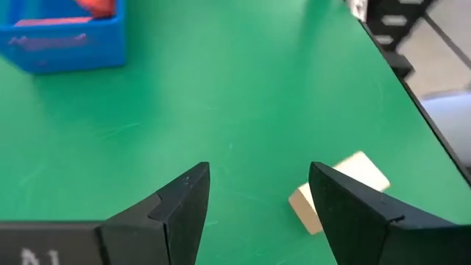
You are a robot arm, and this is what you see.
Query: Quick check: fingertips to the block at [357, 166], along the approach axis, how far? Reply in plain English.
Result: Moving straight along its axis, the tool tip reaches the level of the block at [357, 166] after 5.5cm.
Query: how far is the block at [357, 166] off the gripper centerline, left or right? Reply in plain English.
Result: Laterally, the block at [357, 166] lies away from the gripper tips by 7.5cm to the right.
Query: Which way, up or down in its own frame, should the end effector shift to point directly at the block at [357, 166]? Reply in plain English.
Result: In the tool frame, pointing straight at the block at [357, 166] requires the gripper to move down.
